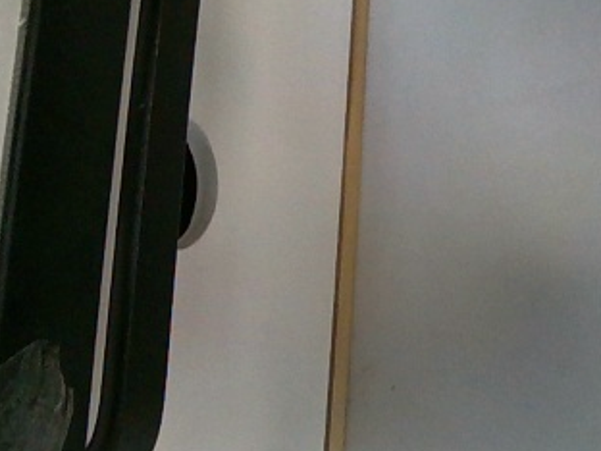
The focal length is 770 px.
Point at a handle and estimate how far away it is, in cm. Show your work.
Location: (83, 268)
Endpoints: (9, 158), (182, 174)
Size in pixels = √((182 − 9)² + (174 − 158)²) = 174 px
Real size ≈ 3.8 cm
Distance from the camera = focal length × real size / size in pixels = 770 × 3.8 / 174 = 16.8 cm
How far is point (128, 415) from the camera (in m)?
0.151
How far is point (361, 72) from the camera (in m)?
0.325
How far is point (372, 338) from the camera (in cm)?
30.4
